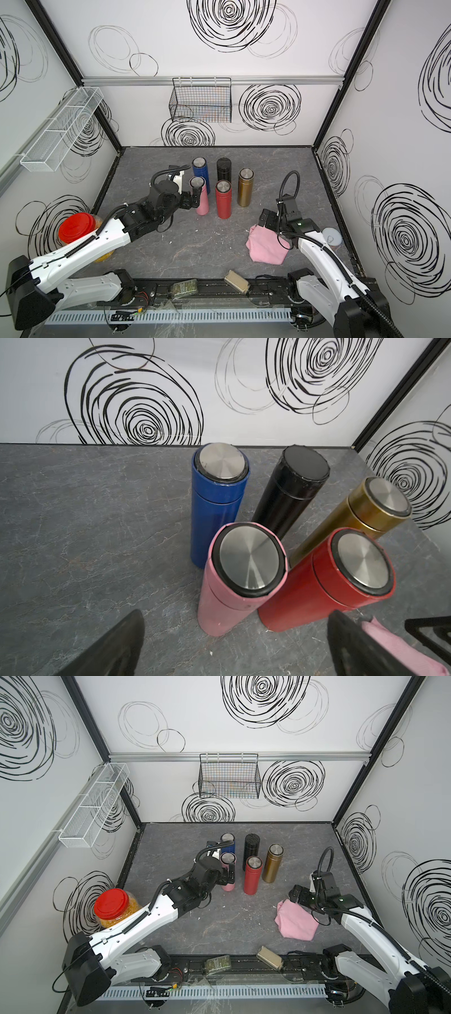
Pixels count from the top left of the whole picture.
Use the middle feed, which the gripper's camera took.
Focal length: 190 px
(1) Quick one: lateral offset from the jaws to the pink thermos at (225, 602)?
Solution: Left: 0.4 inches
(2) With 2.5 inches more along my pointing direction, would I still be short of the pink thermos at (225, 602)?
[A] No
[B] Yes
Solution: [A] No
